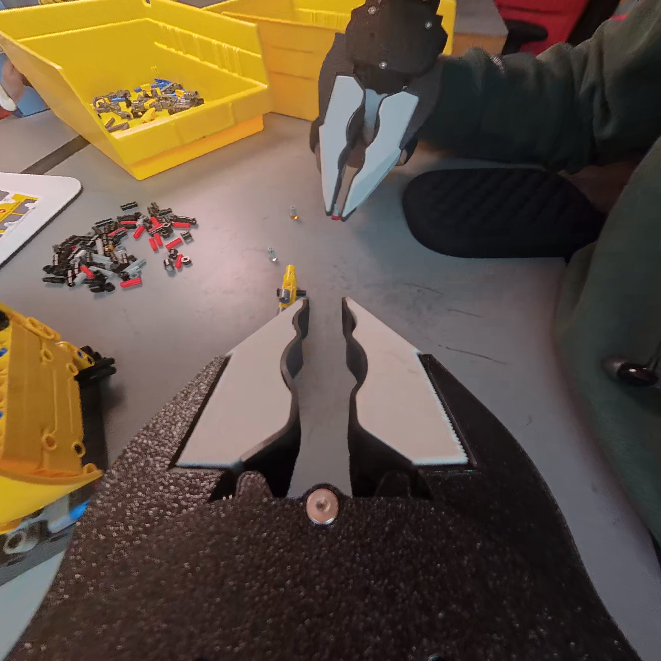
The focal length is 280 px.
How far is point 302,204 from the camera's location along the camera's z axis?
0.30 m

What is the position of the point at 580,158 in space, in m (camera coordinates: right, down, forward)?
(0.285, -0.196, 0.315)

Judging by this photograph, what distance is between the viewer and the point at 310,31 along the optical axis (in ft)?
1.07

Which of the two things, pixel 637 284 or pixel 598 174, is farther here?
pixel 598 174

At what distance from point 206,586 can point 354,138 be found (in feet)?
0.94

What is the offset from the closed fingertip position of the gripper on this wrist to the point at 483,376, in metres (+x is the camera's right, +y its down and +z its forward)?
(0.107, 0.047, 0.042)

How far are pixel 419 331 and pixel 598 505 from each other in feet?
0.45

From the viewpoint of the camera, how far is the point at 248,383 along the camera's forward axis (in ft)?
0.28

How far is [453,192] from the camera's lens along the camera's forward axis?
28.2cm

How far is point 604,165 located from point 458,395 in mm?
433

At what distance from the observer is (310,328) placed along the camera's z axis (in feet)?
0.71

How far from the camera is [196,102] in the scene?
42.9cm

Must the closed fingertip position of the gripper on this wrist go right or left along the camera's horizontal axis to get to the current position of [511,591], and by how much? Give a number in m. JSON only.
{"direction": "right", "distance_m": 0.028}

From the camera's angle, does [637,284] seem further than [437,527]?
Yes

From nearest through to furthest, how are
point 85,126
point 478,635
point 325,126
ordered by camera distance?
point 478,635
point 325,126
point 85,126

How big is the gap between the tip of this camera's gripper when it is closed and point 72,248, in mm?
270

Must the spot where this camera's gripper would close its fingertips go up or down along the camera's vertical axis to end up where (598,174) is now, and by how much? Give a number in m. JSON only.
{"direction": "up", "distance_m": 0.171}

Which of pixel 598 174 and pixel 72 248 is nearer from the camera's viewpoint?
pixel 72 248

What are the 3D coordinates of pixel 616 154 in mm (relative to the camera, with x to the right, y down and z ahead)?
(307, -190, 298)

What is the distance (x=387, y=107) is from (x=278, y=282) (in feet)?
0.51

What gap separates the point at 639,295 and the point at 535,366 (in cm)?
6.8

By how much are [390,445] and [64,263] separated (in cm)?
31.9

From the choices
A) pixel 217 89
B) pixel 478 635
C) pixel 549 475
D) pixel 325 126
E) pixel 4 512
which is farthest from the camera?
pixel 217 89

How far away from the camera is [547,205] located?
10.57 inches

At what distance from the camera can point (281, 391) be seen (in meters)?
0.08

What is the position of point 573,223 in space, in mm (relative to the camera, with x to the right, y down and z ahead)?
(223, -98, 254)

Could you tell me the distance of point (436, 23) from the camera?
0.666 feet
